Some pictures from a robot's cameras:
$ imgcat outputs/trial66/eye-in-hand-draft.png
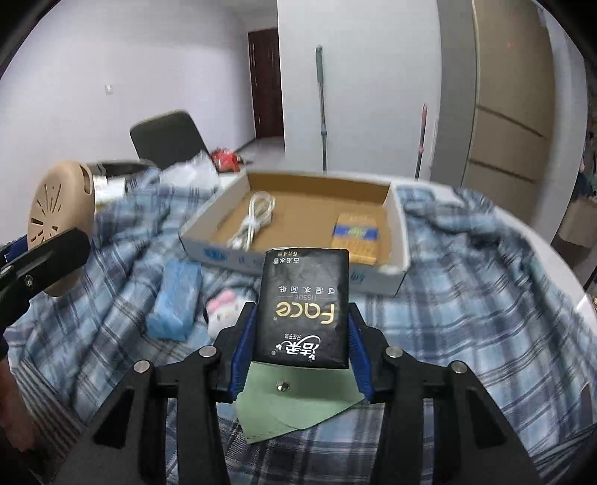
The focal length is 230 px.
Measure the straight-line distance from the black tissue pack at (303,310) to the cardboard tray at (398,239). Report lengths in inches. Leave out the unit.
6.6
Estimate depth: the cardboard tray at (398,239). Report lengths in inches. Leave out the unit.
9.0
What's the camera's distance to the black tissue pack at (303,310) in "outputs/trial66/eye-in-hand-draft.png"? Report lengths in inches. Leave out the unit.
4.2
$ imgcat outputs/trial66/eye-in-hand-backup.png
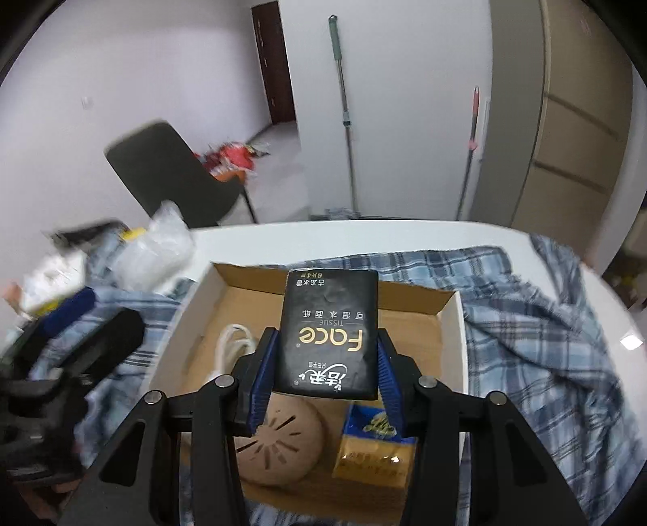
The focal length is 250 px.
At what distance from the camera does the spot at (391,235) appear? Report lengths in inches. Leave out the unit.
12.3
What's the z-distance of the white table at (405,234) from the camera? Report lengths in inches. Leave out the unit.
12.3
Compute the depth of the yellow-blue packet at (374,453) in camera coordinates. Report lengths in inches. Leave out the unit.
5.2
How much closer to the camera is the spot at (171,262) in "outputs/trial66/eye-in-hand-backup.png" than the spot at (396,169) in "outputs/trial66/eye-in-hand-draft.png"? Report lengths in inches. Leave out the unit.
38.8
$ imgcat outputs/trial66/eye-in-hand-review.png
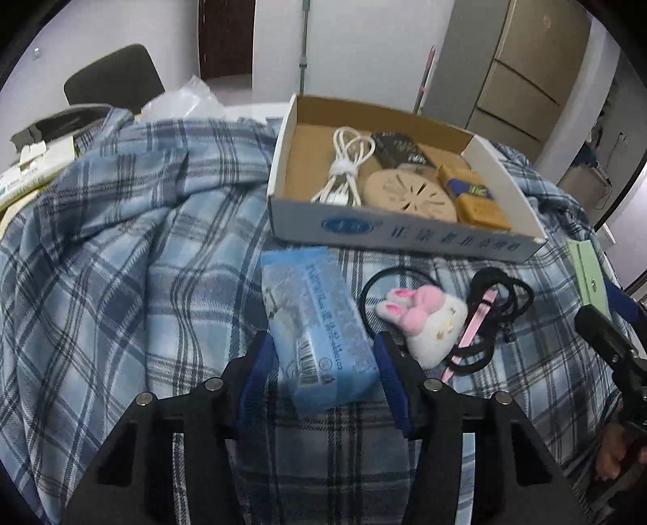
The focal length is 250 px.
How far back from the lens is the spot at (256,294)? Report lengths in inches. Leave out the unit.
5.5
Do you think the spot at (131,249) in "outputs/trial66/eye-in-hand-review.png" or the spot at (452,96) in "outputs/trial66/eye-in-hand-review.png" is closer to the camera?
spot at (131,249) in "outputs/trial66/eye-in-hand-review.png"
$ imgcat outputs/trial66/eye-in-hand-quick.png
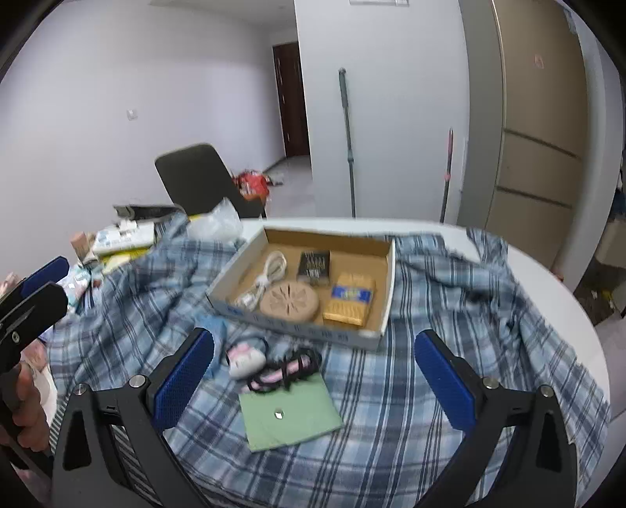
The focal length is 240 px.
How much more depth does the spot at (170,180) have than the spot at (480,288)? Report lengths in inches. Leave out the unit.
26.5
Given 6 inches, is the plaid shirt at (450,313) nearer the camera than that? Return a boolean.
false
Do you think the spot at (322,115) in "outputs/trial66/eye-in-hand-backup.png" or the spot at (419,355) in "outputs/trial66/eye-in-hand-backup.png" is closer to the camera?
spot at (419,355) in "outputs/trial66/eye-in-hand-backup.png"
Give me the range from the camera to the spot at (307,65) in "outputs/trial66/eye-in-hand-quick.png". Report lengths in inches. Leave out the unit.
40.0
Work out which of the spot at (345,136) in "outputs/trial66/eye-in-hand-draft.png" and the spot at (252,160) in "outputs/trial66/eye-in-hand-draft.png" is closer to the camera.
spot at (345,136) in "outputs/trial66/eye-in-hand-draft.png"
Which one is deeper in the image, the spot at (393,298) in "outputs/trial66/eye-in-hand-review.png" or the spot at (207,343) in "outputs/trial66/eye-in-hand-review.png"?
spot at (393,298) in "outputs/trial66/eye-in-hand-review.png"
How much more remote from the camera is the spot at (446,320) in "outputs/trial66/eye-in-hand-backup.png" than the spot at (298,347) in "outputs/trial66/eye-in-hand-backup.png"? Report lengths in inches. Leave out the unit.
3.4
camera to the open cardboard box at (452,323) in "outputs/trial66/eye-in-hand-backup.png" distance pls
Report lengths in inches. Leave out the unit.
7.1
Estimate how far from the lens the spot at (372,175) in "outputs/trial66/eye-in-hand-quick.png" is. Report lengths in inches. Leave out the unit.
52.5
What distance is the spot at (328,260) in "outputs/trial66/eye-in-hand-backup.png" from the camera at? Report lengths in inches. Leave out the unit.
11.3
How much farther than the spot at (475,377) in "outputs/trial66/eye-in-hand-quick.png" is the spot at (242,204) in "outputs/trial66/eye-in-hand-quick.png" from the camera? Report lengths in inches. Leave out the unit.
42.4
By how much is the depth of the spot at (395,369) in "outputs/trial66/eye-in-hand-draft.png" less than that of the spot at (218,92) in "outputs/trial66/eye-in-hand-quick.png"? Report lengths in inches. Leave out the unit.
77.8
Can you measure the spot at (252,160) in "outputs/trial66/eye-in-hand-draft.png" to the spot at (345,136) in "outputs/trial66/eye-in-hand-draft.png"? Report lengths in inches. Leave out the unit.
77.6
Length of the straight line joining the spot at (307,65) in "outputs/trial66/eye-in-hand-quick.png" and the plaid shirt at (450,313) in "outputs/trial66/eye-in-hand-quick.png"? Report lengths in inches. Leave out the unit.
54.9
